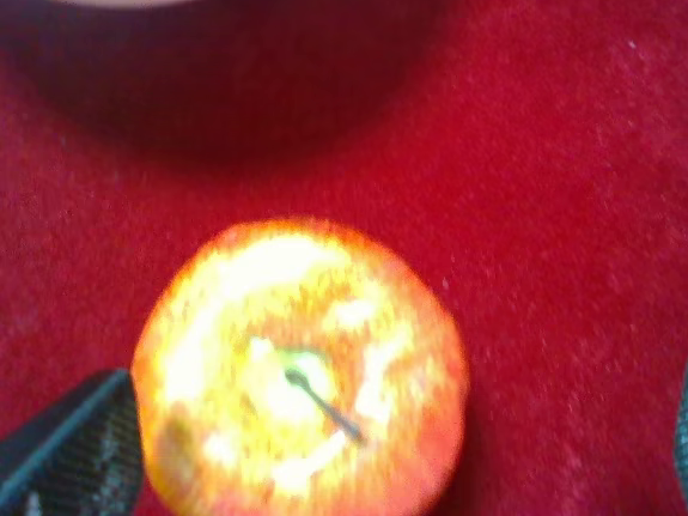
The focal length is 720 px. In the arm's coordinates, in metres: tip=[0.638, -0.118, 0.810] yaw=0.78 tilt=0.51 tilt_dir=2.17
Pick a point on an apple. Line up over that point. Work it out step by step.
Apple: at (300, 374)
Spot straight below the gripper: (394, 403)
Gap right in the picture ≈ -0.018 m
Gap up in the picture ≈ 0.006 m
Picture right, in the arm's axes = (cos(yaw), sin(yaw)) = (cos(0.78), sin(0.78)) = (0.711, 0.703)
Picture up, in the arm's axes = (-sin(yaw), cos(yaw)) = (-0.703, 0.711)
Move = gap right · picture right + gap up · picture up = -0.018 · (0.711, 0.703) + 0.006 · (-0.703, 0.711) = (-0.017, -0.008) m
Target = tip + move = (0.638, -0.118) + (-0.017, -0.008) = (0.621, -0.126) m
Distance to move = √((-0.017)² + (-0.008)²) = 0.019 m
Lined up before moving (within 0.02 m)? 0.019 < 0.02, so yes
